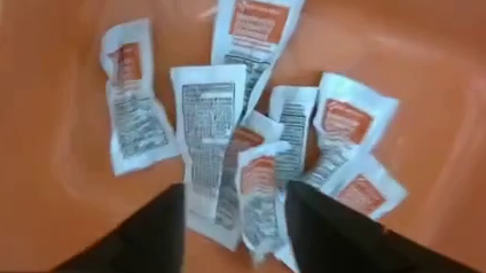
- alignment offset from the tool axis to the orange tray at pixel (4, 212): 81 millimetres to the left, then 19 millimetres down
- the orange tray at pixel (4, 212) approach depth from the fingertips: 19 millimetres
